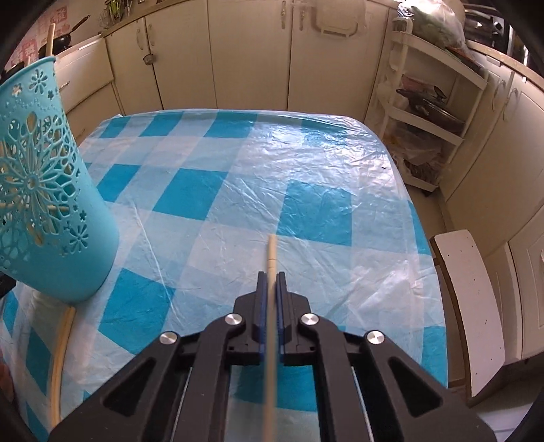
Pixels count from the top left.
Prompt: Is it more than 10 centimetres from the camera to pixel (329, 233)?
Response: yes

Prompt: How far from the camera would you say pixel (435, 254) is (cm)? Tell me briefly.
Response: The camera sees pixel (435, 254) at a depth of 33.1 centimetres.

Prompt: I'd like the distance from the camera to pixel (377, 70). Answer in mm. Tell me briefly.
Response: From where the picture was taken, pixel (377, 70) is about 595 millimetres away.

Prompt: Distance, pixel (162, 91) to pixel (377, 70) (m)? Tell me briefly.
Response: Measured in 3D, the distance from pixel (162, 91) to pixel (377, 70) is 1.087 metres.

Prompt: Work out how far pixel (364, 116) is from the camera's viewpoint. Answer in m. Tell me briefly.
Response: The distance between the lens and pixel (364, 116) is 0.797 metres.

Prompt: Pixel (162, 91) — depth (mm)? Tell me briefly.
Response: The camera sees pixel (162, 91) at a depth of 870 millimetres.

